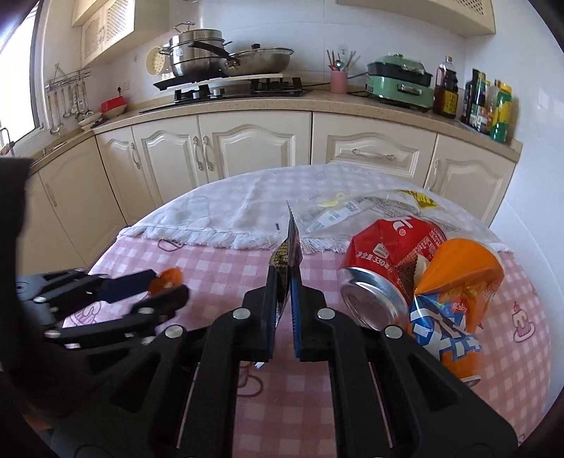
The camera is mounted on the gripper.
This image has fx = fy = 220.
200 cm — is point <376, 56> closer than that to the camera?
Yes.

